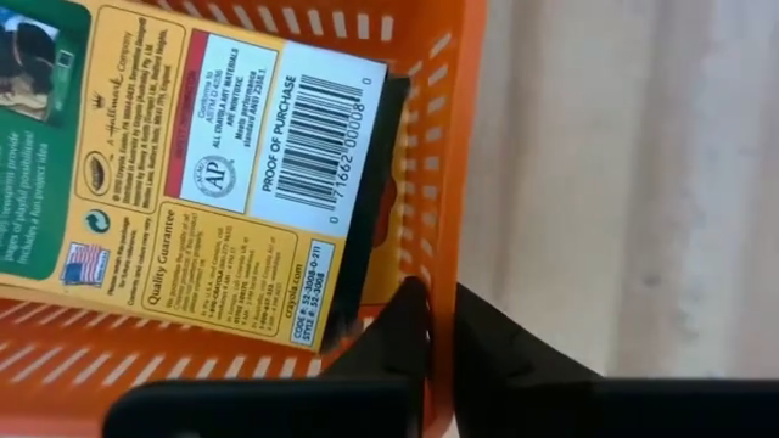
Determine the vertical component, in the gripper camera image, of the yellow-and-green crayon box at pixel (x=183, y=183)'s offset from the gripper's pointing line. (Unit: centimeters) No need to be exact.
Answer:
Should be 3 centimetres up.
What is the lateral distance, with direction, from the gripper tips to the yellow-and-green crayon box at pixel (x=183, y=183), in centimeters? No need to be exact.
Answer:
Something like 7 centimetres to the left.
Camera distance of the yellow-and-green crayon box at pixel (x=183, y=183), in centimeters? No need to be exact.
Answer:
Estimated at 10 centimetres.
